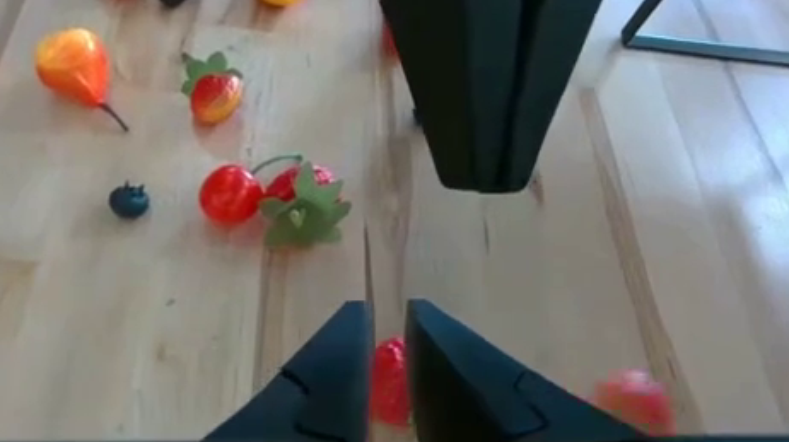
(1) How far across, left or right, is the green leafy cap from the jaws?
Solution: Left: 2.7cm
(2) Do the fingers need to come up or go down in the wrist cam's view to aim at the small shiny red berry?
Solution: Down
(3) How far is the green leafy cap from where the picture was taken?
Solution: 21.2cm
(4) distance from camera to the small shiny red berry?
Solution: 20.4cm
